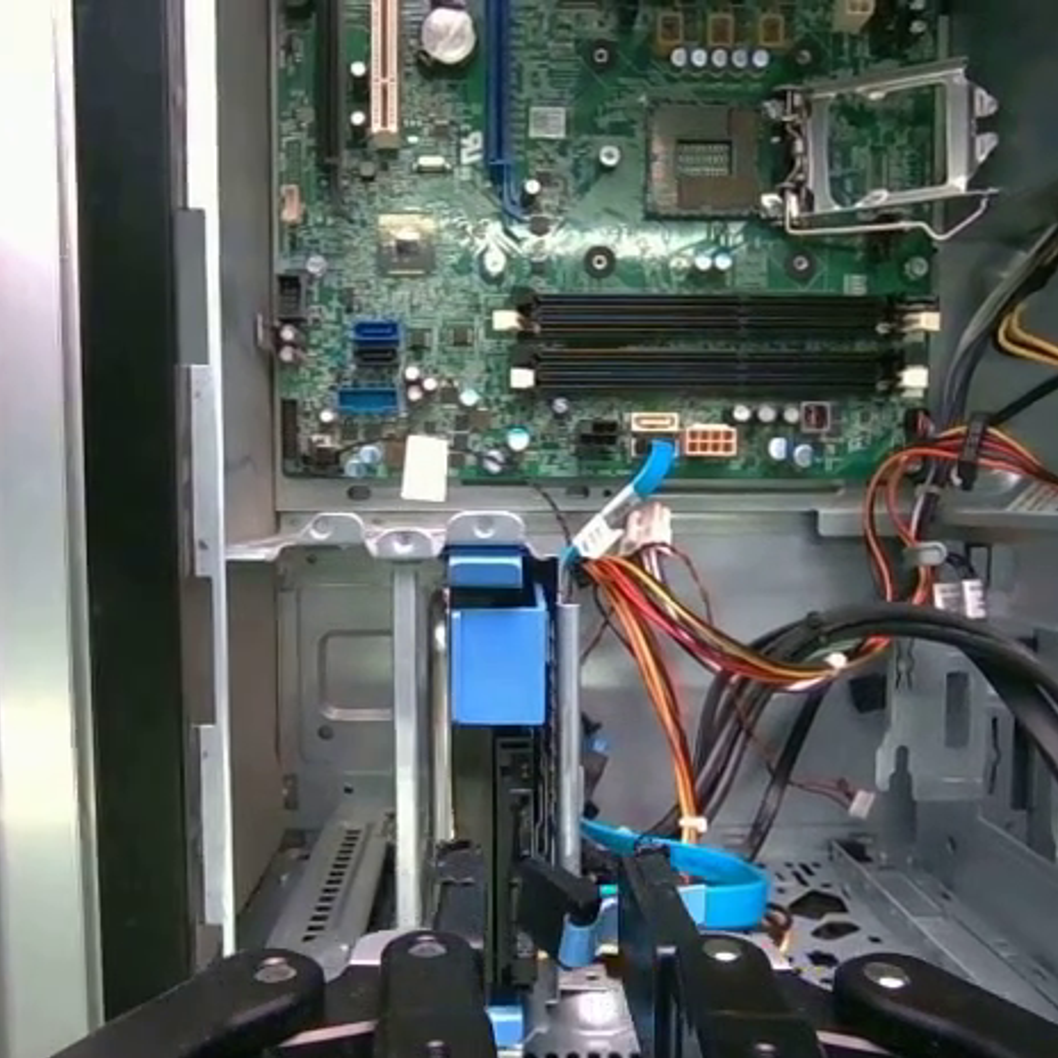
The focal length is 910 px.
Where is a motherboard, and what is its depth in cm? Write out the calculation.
Position in the image: (541, 267)
Edges: (277, 242), (931, 242)
Span in the image = 931 - 277 = 654 px
Physical span: about 24.5 cm
Distance from the camera = focal length * physical span / span in the image = 910 * 24.5 / 654 = 34.1 cm
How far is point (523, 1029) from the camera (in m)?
0.209
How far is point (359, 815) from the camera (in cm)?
35.5
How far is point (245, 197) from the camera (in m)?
0.295
